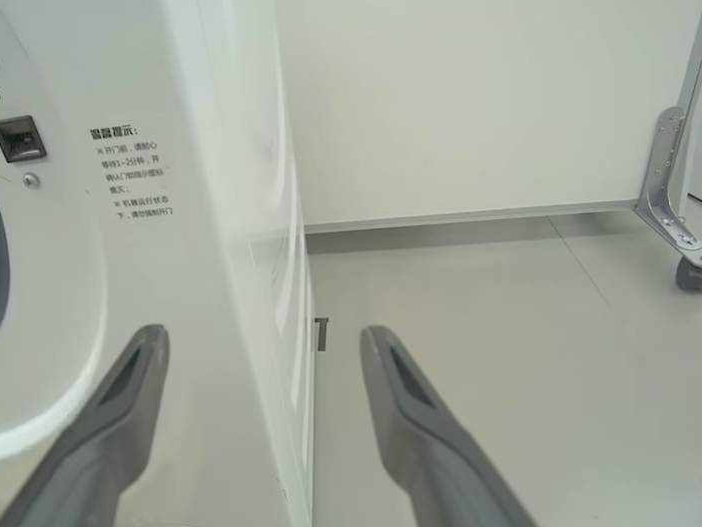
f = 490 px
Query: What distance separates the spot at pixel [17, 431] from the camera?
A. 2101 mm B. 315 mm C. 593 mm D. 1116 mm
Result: B
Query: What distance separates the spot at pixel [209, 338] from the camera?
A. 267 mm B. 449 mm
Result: A
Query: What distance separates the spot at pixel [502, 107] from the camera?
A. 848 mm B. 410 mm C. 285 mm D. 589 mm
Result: A
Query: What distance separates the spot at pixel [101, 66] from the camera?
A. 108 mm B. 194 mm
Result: B
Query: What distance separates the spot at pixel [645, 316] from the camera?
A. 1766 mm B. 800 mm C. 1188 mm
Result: B
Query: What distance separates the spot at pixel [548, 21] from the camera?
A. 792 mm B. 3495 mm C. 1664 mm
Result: A
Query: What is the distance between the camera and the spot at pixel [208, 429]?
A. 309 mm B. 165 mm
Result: A
